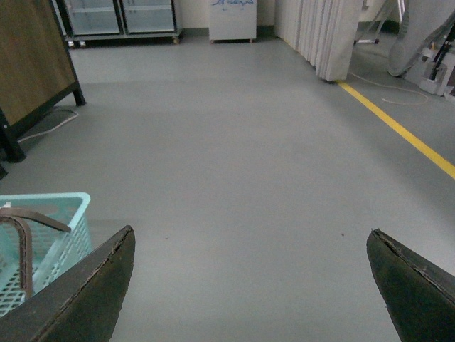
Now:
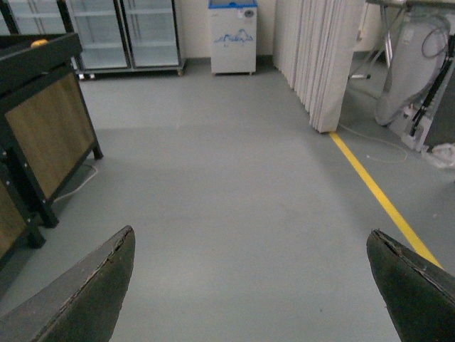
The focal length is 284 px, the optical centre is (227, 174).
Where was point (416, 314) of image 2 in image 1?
on the gripper
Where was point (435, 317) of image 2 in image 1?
on the gripper
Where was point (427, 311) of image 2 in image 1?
on the gripper
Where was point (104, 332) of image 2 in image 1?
on the gripper
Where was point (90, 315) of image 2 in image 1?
on the gripper
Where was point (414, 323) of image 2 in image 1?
on the gripper
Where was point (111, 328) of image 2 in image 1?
on the gripper
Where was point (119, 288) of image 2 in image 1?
on the gripper
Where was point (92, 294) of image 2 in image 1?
on the gripper
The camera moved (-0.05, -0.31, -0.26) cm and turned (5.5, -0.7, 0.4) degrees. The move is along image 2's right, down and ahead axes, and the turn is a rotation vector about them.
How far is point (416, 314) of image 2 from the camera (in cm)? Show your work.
Match in image 1: it moves with the camera, so can't triangulate
Depth by eye ≈ 7.8 cm
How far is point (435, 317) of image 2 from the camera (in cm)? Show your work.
Match in image 1: it moves with the camera, so can't triangulate
Depth by eye ≈ 7.2 cm
